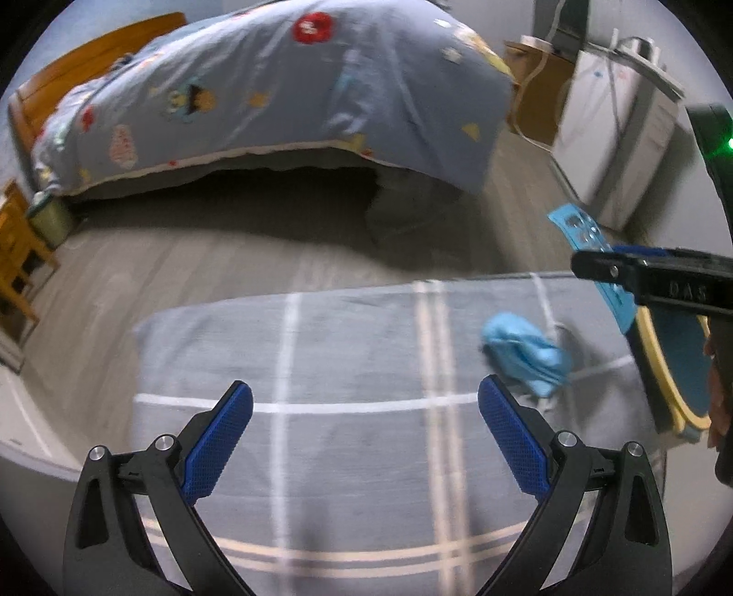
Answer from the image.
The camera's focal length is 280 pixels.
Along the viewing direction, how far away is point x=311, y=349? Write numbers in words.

twenty-three centimetres

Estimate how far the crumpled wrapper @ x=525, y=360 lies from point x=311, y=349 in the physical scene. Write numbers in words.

seventeen centimetres

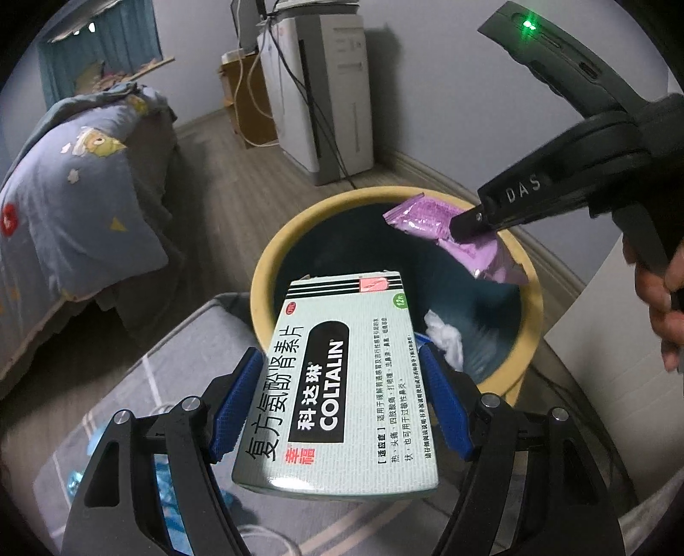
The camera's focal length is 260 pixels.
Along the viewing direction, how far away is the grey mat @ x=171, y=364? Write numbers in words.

twenty-one centimetres

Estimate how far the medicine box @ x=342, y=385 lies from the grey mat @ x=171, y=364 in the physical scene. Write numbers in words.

twenty centimetres

